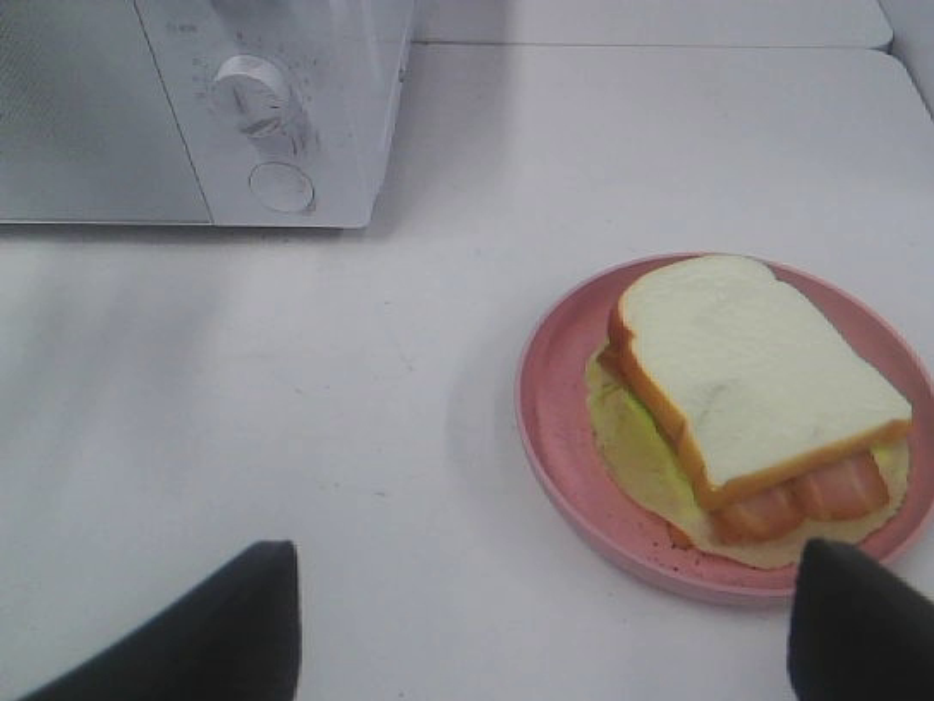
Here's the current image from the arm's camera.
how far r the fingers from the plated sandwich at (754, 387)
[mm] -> 292 mm.
